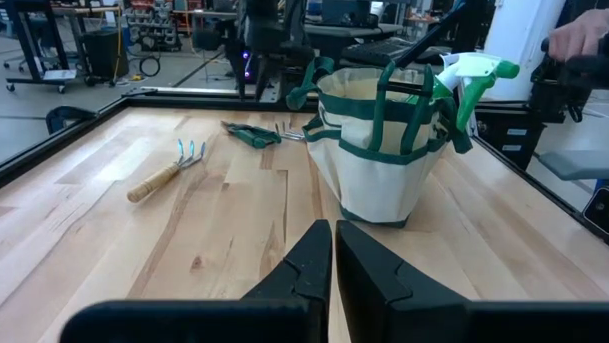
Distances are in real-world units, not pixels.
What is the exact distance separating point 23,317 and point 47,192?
15.0 cm

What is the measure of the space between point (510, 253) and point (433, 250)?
6.9 cm

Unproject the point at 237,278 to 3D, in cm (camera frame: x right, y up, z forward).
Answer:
(-5.1, -8.2, 24.6)

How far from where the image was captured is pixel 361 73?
309mm

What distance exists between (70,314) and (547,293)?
1.156ft

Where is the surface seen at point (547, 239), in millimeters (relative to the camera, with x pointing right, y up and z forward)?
(226, -63, 297)

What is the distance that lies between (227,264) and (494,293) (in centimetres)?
21.0

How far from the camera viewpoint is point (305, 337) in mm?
36

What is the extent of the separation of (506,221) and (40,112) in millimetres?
2946

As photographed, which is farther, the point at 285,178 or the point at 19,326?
the point at 285,178

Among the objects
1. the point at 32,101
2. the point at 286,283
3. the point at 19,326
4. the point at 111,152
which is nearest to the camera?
the point at 286,283

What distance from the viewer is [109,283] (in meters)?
0.236

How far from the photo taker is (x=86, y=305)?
22.3cm

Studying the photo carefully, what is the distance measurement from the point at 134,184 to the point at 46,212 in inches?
3.09

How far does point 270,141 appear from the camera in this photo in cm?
42.0

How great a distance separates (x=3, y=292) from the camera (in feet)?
0.754

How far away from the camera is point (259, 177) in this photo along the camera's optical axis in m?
0.359

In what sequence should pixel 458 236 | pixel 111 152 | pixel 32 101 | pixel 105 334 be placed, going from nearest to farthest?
1. pixel 105 334
2. pixel 458 236
3. pixel 111 152
4. pixel 32 101

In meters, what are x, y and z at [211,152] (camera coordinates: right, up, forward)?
(-0.114, 0.023, 0.397)

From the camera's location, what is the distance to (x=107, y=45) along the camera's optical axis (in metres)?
2.859

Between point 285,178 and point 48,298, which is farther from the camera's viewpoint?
point 285,178

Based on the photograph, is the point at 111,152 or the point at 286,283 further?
the point at 111,152

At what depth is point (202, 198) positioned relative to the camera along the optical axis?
32.6cm
